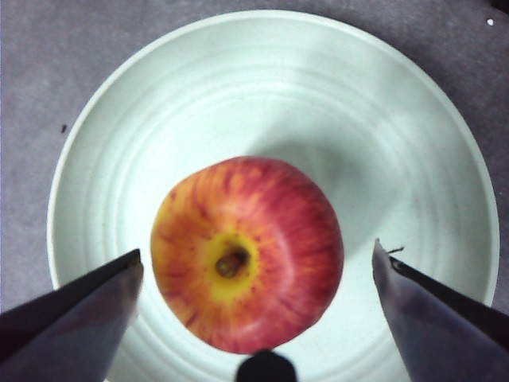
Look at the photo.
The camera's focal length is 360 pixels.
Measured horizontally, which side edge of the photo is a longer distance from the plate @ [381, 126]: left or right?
Left.

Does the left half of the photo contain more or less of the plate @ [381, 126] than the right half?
Less.

